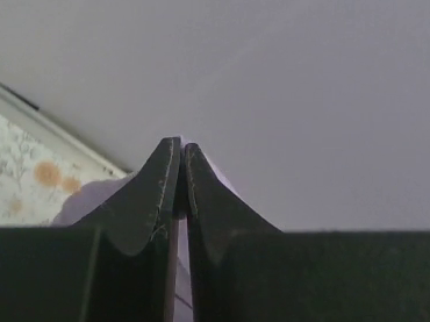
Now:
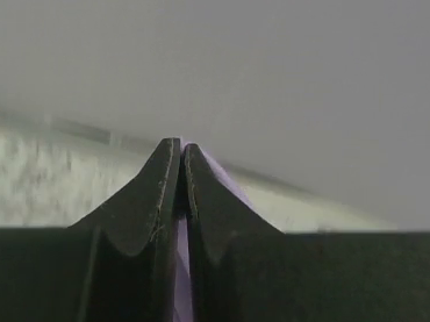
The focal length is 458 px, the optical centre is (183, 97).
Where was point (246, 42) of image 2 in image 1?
[209, 74]
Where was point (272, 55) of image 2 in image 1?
[226, 93]
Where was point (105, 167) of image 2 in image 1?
[30, 138]
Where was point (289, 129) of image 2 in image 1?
[215, 161]
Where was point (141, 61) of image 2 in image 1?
[106, 55]
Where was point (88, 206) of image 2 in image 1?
[4, 171]
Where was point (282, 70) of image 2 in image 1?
[230, 109]
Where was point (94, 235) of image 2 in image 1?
on the gripper
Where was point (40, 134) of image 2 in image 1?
out of view
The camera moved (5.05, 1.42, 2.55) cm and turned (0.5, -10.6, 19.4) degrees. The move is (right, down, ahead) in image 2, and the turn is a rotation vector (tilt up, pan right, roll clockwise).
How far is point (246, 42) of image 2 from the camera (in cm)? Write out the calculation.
Same point in image 1: (209, 74)
Lens distortion: small
With the camera's turn undone = (209, 74) rotated by (-0.5, 10.6, -19.4) degrees = (285, 55)
Parallax in x = 285 - 246 = 39 px
Pixels from centre = 285 - 183 = 102 px
Depth = (focal length * move right - pixels from centre * move ahead) / parallax = (458 * 5.05 - 102 * 2.55) / 39 = (2312.9 - 260.1) / 39 = 2052.8 / 39 = 52.6 cm
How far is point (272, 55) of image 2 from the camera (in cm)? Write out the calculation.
Same point in image 1: (226, 93)
Lens distortion: small
With the camera's turn undone = (226, 93) rotated by (-0.5, 10.6, -19.4) degrees = (309, 68)
Parallax in x = 309 - 272 = 37 px
Pixels from centre = 309 - 183 = 126 px
Depth = (focal length * move right - pixels from centre * move ahead) / parallax = (458 * 5.05 - 126 * 2.55) / 37 = (2312.9 - 321.3) / 37 = 1991.6 / 37 = 53.8 cm
